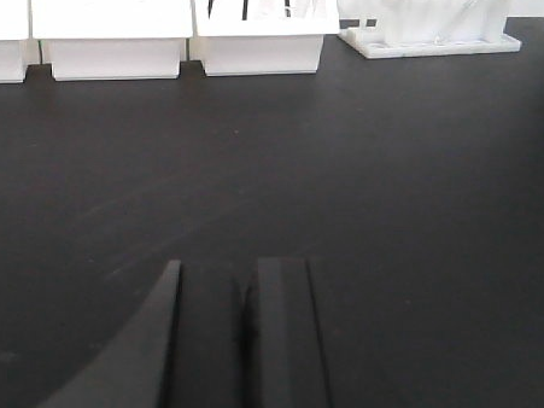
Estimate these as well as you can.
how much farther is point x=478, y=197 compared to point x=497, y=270 73 millimeters
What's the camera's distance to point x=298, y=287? 102 millimeters
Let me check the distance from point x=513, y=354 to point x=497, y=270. 71 millimeters
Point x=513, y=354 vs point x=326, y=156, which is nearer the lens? Point x=513, y=354
